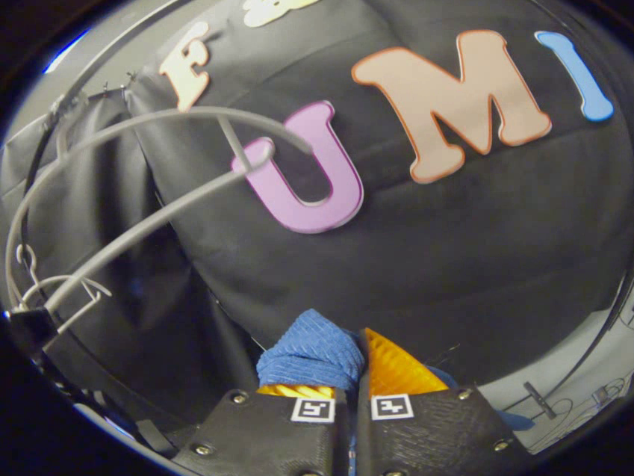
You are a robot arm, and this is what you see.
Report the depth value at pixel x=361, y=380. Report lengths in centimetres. Maybe 8.6 centimetres.
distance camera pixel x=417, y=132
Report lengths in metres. Looks like 0.370 metres.
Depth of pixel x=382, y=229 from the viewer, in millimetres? Its depth is about 493 millimetres.
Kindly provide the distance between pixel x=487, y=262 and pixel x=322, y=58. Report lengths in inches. Straight line: 24.0 inches.
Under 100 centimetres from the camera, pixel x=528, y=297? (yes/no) yes
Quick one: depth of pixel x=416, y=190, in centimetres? Pixel x=416, y=190 sits about 43.1 centimetres away.
